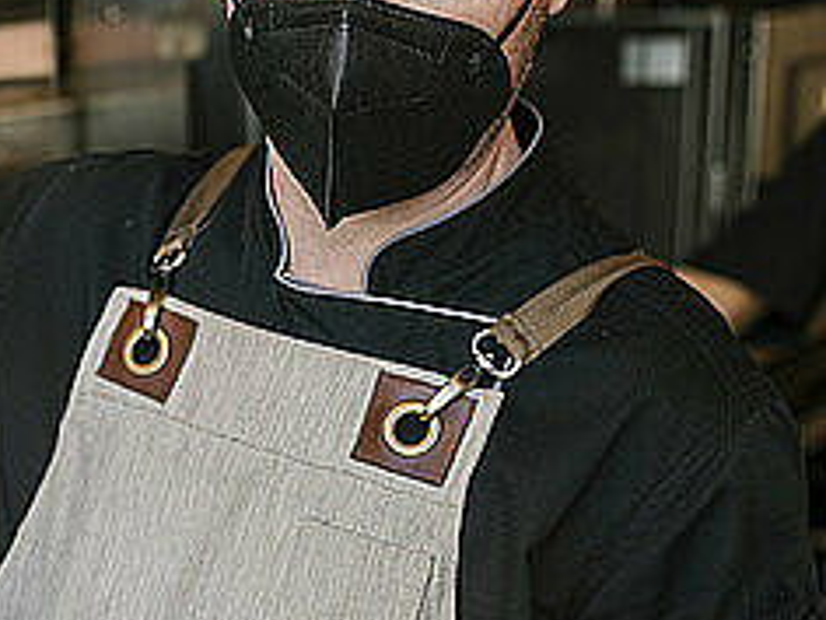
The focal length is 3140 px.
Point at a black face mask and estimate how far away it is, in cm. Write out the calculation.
Pixel: (369, 89)
Edges: (232, 64), (505, 110)
Apparent size = √((505 - 232)² + (110 - 64)²) = 277 px
Real size ≈ 12.9 cm
Depth = focal length · real size / apparent size = 3140 · 12.9 / 277 = 146.2 cm
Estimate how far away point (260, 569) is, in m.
1.524
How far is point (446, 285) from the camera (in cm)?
156.4
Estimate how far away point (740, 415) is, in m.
1.519
